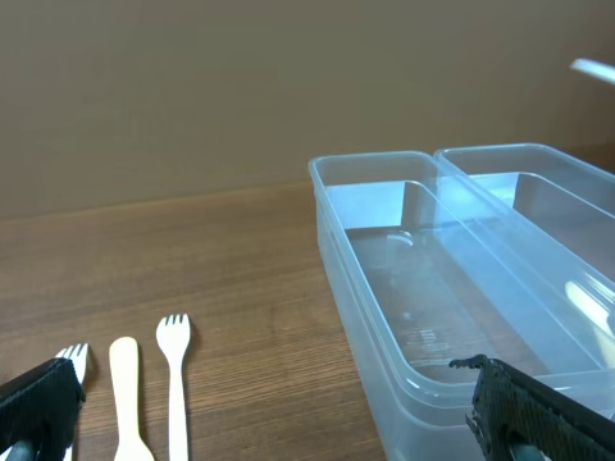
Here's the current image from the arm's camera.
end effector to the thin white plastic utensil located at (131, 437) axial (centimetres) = 12
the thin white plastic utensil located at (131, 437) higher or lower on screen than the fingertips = lower
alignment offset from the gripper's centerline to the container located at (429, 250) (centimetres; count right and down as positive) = 17, 15
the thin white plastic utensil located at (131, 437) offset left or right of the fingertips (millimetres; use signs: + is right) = -97
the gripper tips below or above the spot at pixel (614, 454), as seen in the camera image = above
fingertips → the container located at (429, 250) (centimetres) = 40
